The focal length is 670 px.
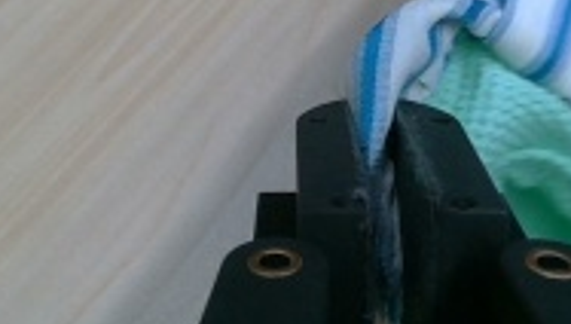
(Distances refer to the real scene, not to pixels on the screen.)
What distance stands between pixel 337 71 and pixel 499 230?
0.18 m

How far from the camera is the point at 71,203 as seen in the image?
0.23m

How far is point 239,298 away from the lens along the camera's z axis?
67 millimetres

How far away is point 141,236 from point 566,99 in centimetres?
15.1

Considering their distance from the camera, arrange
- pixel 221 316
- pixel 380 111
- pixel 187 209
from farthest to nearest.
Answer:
pixel 187 209, pixel 380 111, pixel 221 316

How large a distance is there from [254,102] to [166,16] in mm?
56

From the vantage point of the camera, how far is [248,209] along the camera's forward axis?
0.22 metres

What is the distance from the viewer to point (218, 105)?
0.24m

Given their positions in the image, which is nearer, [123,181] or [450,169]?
[450,169]

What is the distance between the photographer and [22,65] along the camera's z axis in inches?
10.05

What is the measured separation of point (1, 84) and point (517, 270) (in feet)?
0.75

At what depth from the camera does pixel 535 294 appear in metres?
0.06

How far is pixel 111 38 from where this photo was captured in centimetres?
26.0

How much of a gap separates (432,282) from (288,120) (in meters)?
0.17

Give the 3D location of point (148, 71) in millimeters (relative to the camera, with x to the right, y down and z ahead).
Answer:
(-52, -34, 251)

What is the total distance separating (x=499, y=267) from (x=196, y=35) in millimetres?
207

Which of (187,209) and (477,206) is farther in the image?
(187,209)

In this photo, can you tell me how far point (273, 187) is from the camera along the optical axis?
22.4 cm

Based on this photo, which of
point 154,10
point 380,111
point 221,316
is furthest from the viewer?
point 154,10

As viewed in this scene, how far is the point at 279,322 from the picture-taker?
6.3 centimetres

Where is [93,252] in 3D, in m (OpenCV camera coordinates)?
(-0.061, 0.028, 0.216)

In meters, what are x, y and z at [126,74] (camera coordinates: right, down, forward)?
(-0.059, -0.033, 0.251)
